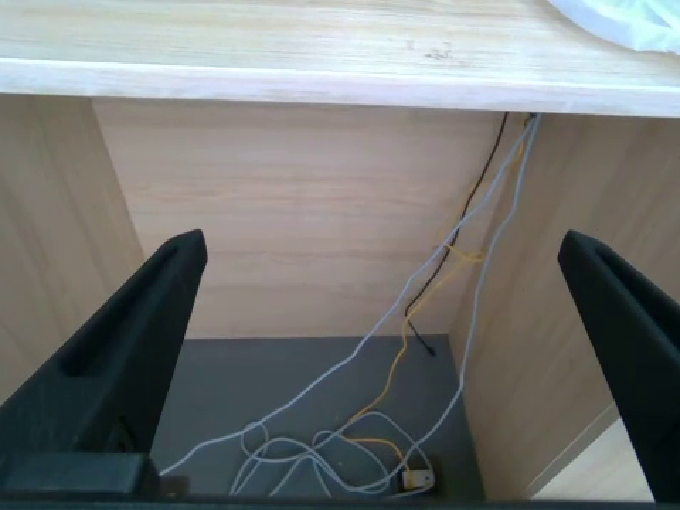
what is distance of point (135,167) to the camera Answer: 86.5 centimetres
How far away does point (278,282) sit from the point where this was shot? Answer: 110.5 centimetres
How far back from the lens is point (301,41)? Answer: 28.1 centimetres
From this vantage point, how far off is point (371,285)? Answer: 112.8 centimetres
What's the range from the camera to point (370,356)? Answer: 122.5 centimetres
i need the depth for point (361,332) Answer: 126.0 centimetres
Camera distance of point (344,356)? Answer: 122.2 centimetres
